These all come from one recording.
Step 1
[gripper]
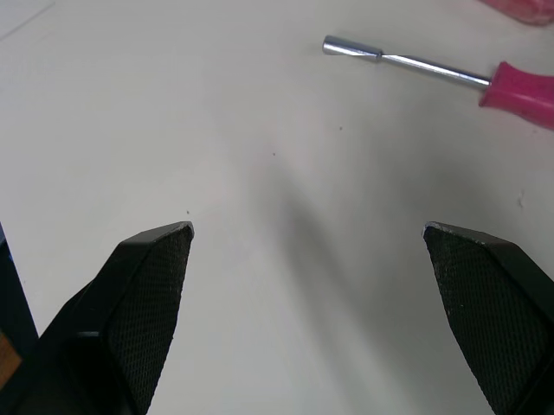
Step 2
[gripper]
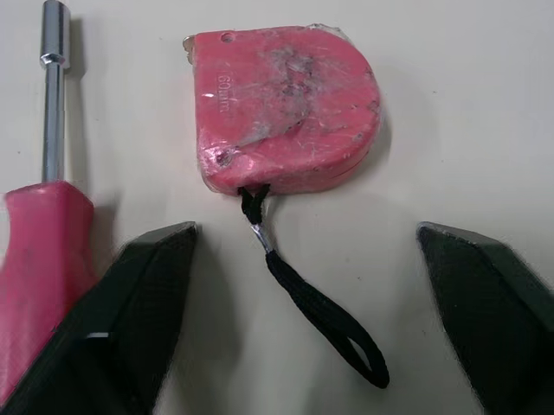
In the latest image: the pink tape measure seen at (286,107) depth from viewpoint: 9.5 centimeters
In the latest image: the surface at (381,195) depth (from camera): 10.4 centimeters
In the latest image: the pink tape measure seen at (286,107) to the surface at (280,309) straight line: 5.5 centimeters
